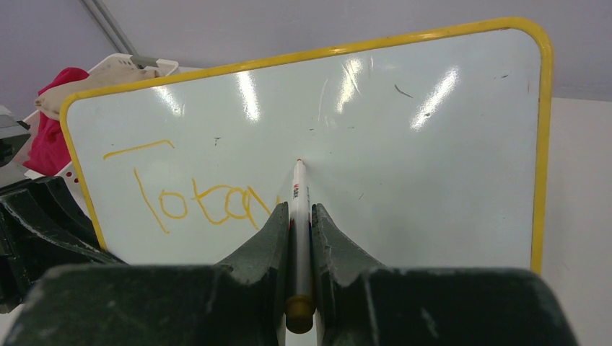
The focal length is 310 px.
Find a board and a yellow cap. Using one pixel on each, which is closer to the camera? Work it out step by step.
Board: pixel (408, 113), depth ≈ 19.2 cm
Yellow cap: pixel (300, 303), depth ≈ 8.8 cm
Compare the depths: 8.8 < 19.2
Closer: yellow cap
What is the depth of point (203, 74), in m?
0.215
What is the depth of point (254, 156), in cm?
22.6
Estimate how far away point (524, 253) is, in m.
0.196
